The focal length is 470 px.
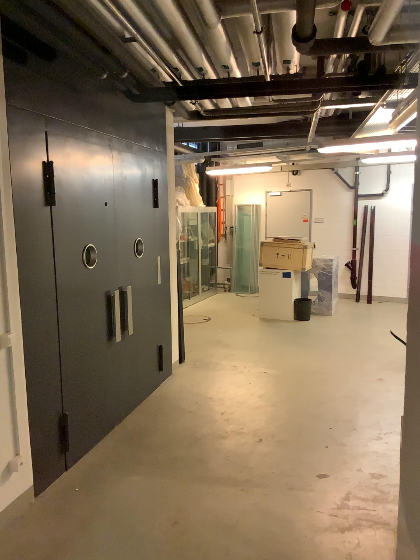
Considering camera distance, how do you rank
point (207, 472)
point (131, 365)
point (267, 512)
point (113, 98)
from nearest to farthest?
point (113, 98) → point (267, 512) → point (207, 472) → point (131, 365)

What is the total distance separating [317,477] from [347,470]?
9.8 inches

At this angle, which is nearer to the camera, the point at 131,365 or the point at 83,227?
the point at 83,227

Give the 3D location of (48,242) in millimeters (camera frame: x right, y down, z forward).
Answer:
(-1088, -210, 3148)

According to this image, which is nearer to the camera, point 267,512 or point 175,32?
point 267,512

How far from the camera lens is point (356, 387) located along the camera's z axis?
4.82m

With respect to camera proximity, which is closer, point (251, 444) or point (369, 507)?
point (369, 507)

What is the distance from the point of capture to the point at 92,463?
11.4 ft

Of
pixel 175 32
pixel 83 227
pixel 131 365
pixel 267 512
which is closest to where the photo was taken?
pixel 267 512

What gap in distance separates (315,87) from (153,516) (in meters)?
3.10

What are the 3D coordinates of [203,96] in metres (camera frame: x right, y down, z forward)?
(-0.04, -1.33, 3.50)

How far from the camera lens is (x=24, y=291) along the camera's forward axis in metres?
2.92

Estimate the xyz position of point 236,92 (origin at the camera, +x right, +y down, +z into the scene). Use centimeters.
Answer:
(20, -134, 344)

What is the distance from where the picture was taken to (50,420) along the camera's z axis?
3234 millimetres

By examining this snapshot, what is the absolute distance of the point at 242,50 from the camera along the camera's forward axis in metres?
3.41

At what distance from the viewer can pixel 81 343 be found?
3605mm

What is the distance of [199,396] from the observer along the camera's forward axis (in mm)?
4754

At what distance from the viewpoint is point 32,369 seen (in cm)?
306

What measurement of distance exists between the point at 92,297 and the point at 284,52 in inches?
95.3

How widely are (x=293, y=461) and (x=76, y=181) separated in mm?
2624

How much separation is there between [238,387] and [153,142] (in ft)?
10.9

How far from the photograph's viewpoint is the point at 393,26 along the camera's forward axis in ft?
10.4

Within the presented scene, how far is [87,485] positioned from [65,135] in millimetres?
2323
